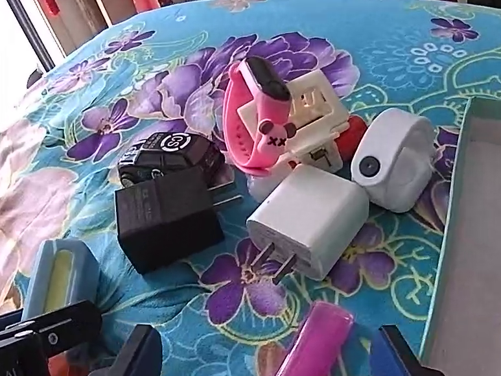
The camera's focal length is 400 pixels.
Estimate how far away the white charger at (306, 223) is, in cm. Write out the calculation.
Physical size ≈ 4.3 cm
Opposite edges: (270, 193), (341, 253)
Size in pixels = √((341 - 270)² + (253 - 193)²) = 93 px
Distance from the camera = focal length × physical size / size in pixels = 400 × 4.3 / 93 = 18.5 cm
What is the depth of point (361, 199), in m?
0.180
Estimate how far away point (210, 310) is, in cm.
18.1
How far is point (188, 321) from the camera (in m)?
0.179
